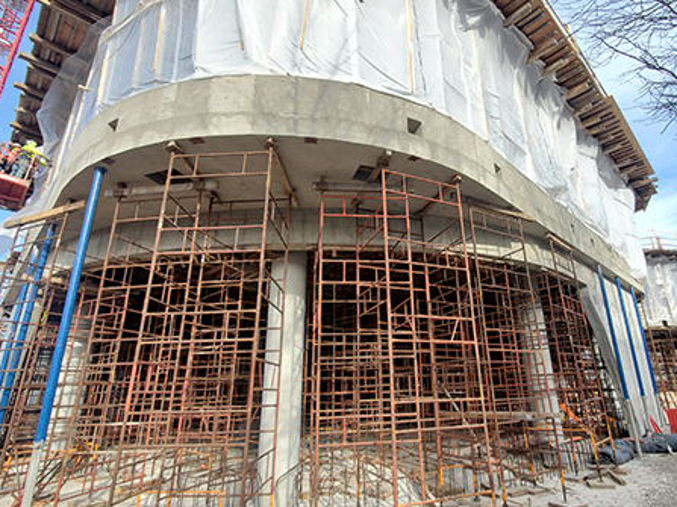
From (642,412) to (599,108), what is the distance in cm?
1192

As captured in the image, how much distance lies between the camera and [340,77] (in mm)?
7465

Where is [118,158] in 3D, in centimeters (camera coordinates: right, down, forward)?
(-442, -194, 797)

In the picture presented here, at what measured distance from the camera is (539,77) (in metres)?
12.7

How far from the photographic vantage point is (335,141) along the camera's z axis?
23.8 ft

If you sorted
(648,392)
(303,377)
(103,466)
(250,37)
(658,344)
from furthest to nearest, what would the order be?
(658,344)
(648,392)
(103,466)
(303,377)
(250,37)

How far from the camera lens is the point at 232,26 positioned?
7.50 metres

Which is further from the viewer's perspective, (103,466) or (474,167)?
(103,466)

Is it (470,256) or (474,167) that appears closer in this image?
(474,167)

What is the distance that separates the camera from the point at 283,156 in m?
7.81

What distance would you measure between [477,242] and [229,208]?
22.0 ft

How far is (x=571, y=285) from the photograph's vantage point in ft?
46.5

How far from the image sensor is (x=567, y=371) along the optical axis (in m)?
11.0

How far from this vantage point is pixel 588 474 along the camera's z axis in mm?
9374

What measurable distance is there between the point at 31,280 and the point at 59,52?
7.98 m

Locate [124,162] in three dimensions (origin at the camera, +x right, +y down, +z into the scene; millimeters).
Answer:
(-4394, -1884, 8135)

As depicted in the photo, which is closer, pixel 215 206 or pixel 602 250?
pixel 215 206

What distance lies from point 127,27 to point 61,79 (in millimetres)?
6455

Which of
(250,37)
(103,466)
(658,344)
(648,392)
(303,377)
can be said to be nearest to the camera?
(250,37)

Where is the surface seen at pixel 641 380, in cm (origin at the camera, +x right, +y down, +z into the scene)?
(1175, 492, 1408)

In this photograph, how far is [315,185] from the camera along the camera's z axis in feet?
28.0

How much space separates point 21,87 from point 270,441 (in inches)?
638

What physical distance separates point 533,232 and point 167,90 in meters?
10.3
